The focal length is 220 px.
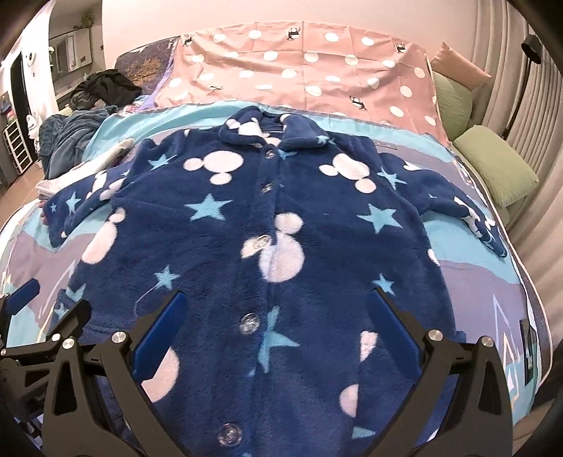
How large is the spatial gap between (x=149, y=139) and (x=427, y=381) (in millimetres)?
469

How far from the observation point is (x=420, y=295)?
17.6cm

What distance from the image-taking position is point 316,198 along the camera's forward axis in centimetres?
27.0

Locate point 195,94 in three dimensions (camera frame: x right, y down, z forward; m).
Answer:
(-0.366, -0.585, 0.757)

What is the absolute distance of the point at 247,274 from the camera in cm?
17.8

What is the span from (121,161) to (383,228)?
661mm

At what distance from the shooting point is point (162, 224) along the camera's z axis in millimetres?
217

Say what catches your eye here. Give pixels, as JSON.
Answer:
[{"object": "pillows", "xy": [499, 169]}]

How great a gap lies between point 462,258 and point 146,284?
1.288ft

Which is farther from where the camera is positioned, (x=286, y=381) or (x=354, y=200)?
(x=354, y=200)

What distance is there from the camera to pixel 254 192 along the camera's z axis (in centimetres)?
26.3

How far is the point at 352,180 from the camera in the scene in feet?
0.998

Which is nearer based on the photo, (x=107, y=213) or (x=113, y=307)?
(x=113, y=307)

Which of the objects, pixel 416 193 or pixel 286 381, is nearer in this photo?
pixel 286 381

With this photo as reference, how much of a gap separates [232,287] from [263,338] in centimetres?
5.2

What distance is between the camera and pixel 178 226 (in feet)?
0.717

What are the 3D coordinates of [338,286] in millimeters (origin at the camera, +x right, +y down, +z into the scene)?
(52, 50, 182)

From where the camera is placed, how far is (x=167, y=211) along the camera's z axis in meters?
0.229
